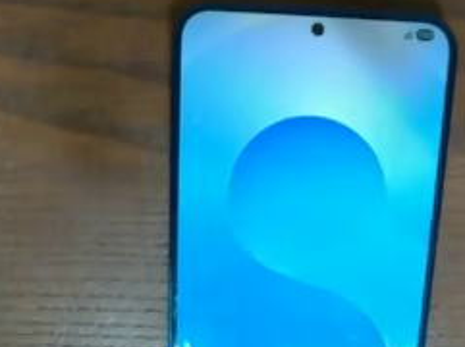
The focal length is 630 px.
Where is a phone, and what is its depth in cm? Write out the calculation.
Pixel: (313, 91)
Edges: (170, 267), (430, 274)
Apparent span = √((430 - 170)² + (274 - 267)²) = 260 px
Real span ≈ 7.4 cm
Distance = focal length × real span / apparent span = 630 × 7.4 / 260 = 17.9 cm
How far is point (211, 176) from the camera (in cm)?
17.1
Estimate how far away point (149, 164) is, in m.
0.177
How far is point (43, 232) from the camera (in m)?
0.180
